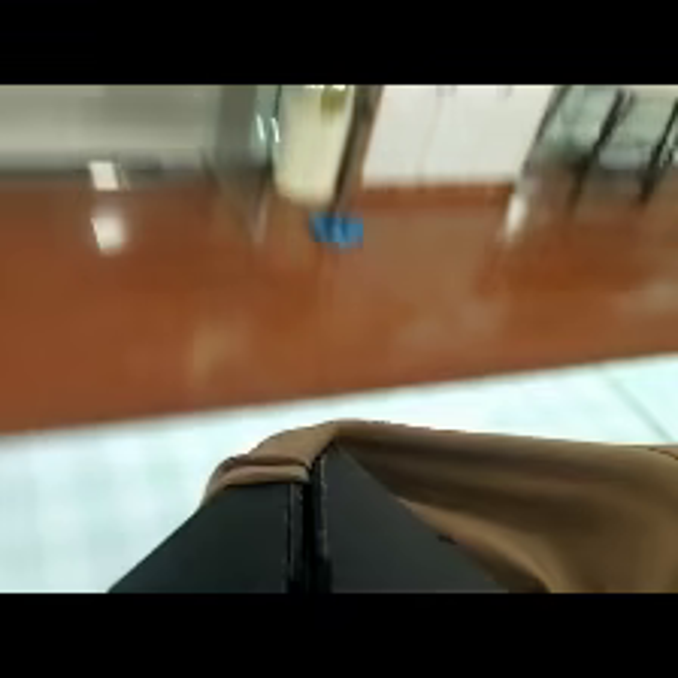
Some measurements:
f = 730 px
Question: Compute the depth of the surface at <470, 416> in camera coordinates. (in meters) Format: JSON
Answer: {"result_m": 1.019}

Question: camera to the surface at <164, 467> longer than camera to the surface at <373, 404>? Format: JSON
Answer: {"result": false}

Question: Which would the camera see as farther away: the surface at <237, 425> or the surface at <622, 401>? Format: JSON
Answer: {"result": "surface at <622, 401>"}

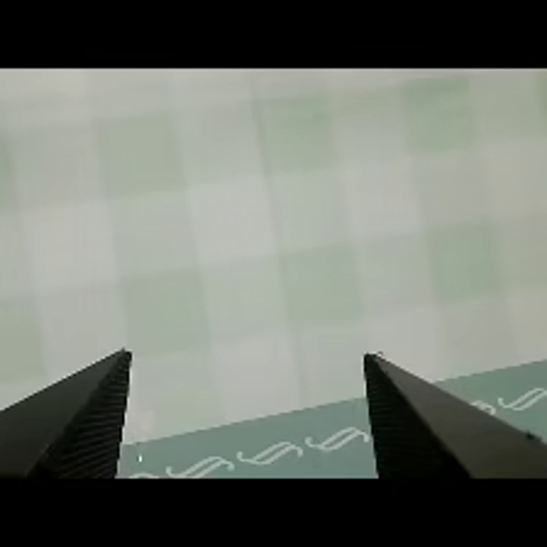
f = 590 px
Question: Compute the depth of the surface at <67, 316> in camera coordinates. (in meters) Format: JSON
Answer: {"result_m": 0.281}

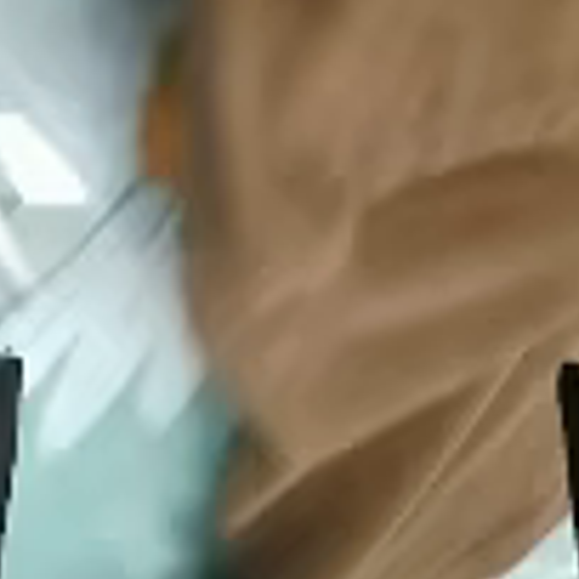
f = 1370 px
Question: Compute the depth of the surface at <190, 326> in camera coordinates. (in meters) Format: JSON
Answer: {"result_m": 0.208}

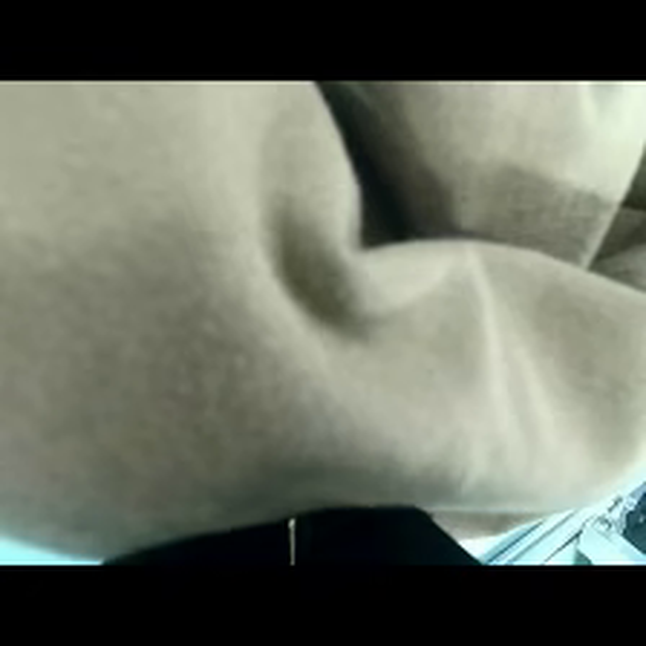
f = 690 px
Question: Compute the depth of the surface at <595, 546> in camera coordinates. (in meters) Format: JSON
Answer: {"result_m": 0.470}

